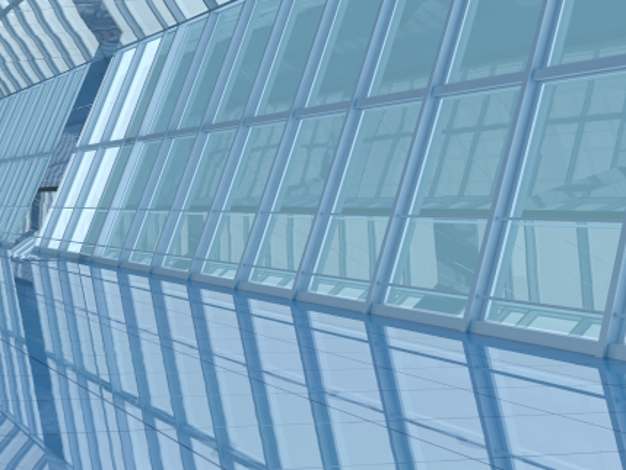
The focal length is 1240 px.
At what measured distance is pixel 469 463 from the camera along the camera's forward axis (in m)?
5.28

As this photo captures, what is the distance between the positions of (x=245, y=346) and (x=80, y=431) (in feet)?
12.4

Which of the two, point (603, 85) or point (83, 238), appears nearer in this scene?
point (83, 238)

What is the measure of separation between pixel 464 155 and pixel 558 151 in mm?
4481

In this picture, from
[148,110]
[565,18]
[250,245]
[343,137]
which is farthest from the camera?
[565,18]

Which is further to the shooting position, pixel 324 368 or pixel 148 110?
pixel 148 110

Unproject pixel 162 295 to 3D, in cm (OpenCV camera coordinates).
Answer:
(-168, 61, 1503)

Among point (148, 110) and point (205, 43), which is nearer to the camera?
point (205, 43)

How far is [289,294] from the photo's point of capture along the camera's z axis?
50.0 ft

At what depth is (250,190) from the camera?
115 ft

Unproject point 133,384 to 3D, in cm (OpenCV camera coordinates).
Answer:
(-95, 74, 732)

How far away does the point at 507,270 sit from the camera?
39.3m

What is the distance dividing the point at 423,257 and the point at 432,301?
4.08ft

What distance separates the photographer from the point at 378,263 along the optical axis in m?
13.2

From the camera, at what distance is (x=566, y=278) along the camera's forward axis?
135 feet

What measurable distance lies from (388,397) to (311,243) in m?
8.08

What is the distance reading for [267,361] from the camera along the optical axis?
28.4 ft

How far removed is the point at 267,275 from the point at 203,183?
3725mm

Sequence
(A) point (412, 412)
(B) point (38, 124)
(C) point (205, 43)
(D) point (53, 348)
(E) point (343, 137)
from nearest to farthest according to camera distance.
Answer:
(A) point (412, 412) → (D) point (53, 348) → (E) point (343, 137) → (C) point (205, 43) → (B) point (38, 124)

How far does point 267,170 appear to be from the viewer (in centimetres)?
3528

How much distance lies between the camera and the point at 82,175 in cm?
2465

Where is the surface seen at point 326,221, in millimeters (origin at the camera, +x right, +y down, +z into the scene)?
(154, -175, 15154)

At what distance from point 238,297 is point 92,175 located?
10.3 metres
